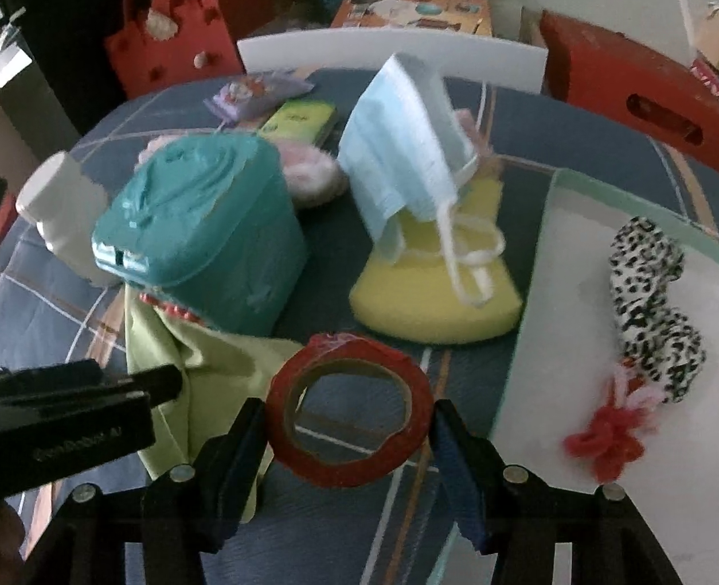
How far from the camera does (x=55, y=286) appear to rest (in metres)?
0.227

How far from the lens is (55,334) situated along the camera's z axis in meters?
0.199

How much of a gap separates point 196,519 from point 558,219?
0.231 m

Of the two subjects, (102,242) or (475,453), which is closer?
(475,453)

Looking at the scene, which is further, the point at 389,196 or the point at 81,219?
the point at 81,219

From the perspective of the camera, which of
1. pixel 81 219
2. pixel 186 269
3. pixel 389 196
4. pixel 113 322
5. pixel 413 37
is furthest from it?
pixel 413 37

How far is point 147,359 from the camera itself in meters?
0.167

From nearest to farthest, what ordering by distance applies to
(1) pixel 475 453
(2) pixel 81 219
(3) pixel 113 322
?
1. (1) pixel 475 453
2. (2) pixel 81 219
3. (3) pixel 113 322

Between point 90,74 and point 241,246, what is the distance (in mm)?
645

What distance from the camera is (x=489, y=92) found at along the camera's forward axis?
0.985 feet

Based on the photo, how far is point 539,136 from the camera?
0.828ft

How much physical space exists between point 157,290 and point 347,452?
0.105 metres

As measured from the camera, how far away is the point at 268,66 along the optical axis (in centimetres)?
41.1

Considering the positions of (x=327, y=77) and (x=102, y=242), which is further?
(x=327, y=77)

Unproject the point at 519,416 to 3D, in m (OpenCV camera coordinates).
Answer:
(0.073, 0.055, 0.142)

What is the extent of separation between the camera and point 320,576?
0.114 m

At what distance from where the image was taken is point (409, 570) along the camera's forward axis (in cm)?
11.3

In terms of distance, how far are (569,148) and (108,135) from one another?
0.532 m

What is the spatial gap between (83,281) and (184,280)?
199 millimetres

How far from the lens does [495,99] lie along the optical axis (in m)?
0.291

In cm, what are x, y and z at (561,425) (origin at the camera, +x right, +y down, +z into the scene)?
(9.5, 6.0, 13.7)

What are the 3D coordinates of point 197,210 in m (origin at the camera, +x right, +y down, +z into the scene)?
(-0.058, -0.031, 0.117)

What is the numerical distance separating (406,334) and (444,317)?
0.022 meters
